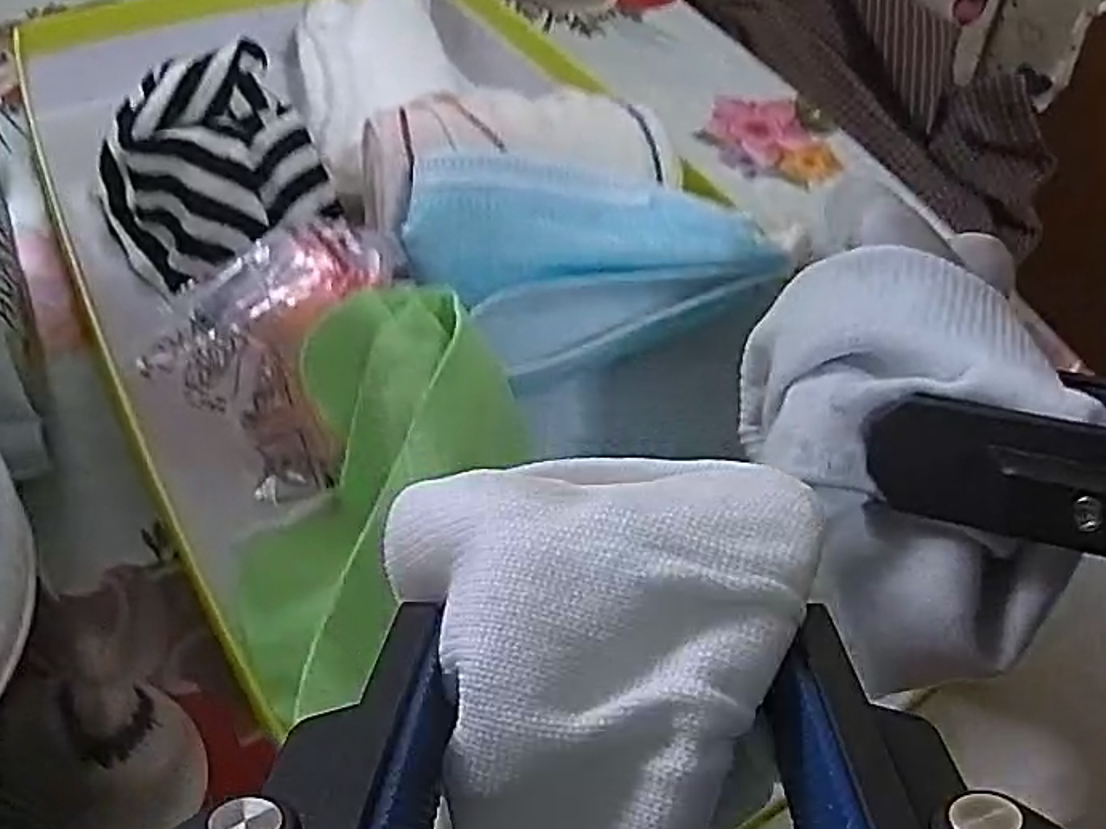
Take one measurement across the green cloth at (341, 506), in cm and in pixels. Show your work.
Real span ~ 7.4 cm
Endpoints: (243, 646), (469, 324)
Span in pixels = sqrt((469 - 243)**2 + (646 - 324)**2) = 393 px
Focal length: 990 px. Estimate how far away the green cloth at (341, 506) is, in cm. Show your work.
Distance from the camera = focal length * real span / span in pixels = 990 * 7.4 / 393 = 18.6 cm
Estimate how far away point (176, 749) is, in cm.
16.0
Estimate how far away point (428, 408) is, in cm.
17.2
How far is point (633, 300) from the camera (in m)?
0.214
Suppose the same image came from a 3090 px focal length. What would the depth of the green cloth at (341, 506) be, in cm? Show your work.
Distance from the camera = focal length * real span / span in pixels = 3090 * 7.4 / 393 = 58.2 cm
